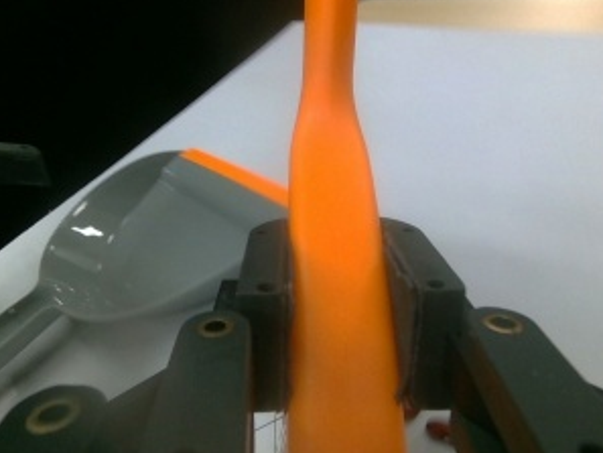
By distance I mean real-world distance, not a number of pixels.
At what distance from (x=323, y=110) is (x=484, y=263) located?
0.142 metres

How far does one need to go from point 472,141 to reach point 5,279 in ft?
1.194

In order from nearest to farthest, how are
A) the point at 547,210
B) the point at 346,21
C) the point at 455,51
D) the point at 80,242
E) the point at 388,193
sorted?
the point at 346,21 < the point at 547,210 < the point at 388,193 < the point at 80,242 < the point at 455,51

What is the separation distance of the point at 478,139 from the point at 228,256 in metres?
0.166

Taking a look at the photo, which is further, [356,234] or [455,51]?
[455,51]

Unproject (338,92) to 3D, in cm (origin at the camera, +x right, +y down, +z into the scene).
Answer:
(0.8, -2.9, 9.7)

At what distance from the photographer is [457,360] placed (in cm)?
7.3

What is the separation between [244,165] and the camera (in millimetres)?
339

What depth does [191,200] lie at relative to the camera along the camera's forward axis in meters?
0.329

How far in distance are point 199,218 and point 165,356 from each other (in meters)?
0.106

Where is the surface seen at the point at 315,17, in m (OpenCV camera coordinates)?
(0.003, -0.045, 0.096)

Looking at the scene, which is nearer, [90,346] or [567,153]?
[567,153]

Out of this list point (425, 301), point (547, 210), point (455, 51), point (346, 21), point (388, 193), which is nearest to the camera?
point (425, 301)

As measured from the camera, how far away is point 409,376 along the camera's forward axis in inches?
3.02

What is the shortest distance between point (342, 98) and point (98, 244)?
0.270 meters

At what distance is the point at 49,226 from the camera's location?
1.264 ft

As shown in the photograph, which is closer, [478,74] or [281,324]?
[281,324]

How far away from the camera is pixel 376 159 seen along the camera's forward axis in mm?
287

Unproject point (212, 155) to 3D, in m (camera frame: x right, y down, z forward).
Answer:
(-0.075, -0.059, 0.367)

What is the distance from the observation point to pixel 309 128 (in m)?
0.095

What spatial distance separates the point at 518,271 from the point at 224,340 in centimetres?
16.9

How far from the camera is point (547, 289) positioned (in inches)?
7.32

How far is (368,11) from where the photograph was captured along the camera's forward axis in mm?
498
